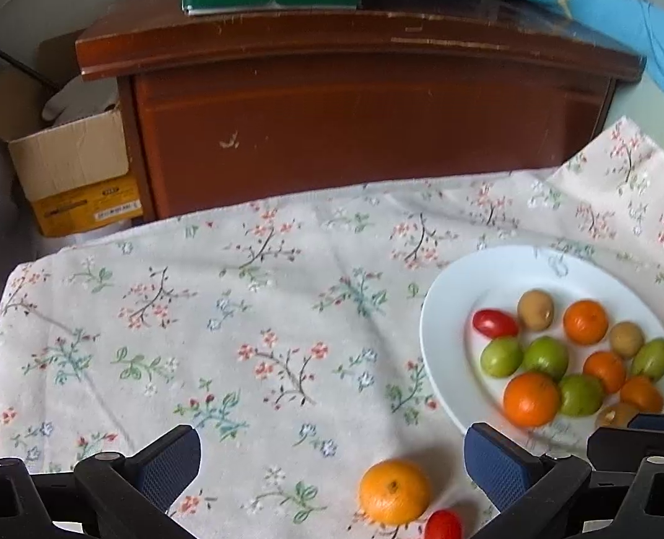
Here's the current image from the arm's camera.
How far back from the lens is the cardboard box located at (73,169)? Round it.

41 cm

Range to point (248,203)? Round it.

36 cm

what is distance between point (587,149) and the loose cherry tomato located at (443,535)
Round it.

39 cm

How far does point (575,515) lie from the point of view of this shot? Round it.

8 cm

From where the camera is, is point (587,149) the more distant one compared to the loose cherry tomato located at (443,535)? Yes or no?

yes

Camera-wise, the white plate located at (456,318) or the brown wooden cabinet located at (363,103), which is closer?

the white plate

Point (408,263) — depth? Round it.

34 cm

